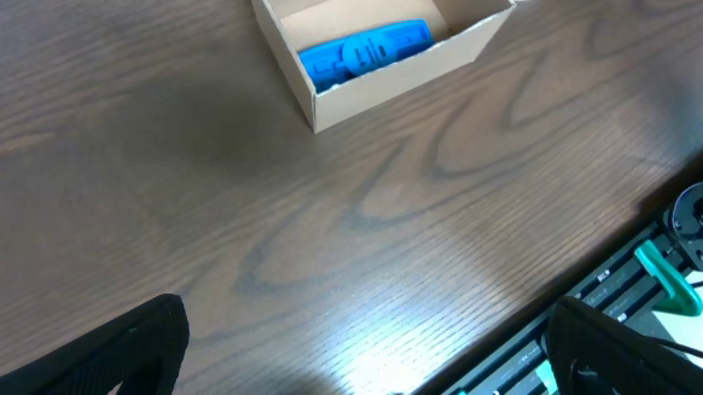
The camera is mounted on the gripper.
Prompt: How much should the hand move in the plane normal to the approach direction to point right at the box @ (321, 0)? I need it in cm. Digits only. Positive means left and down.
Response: 4.7, -5.9

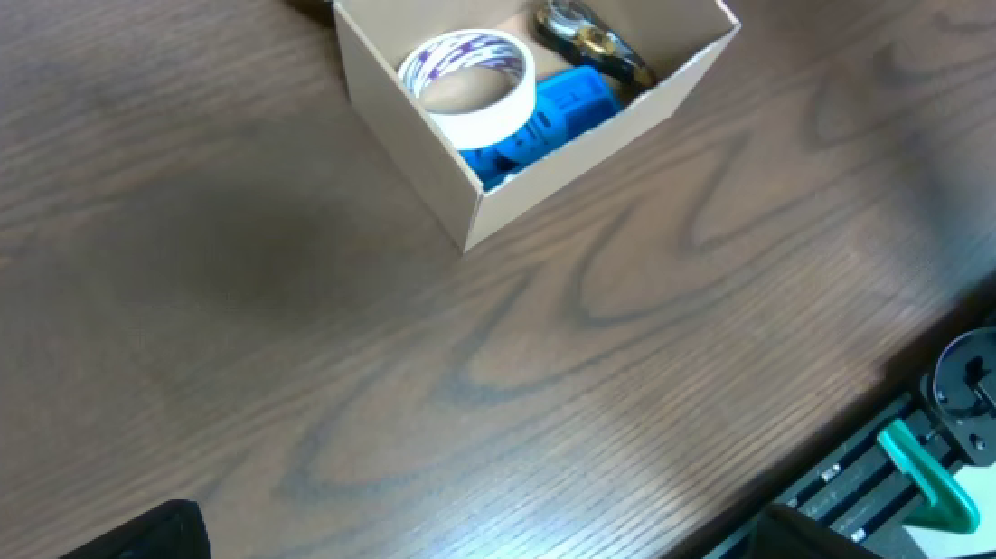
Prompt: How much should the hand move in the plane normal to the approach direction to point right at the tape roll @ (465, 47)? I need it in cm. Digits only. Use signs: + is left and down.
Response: 0.7, -6.7

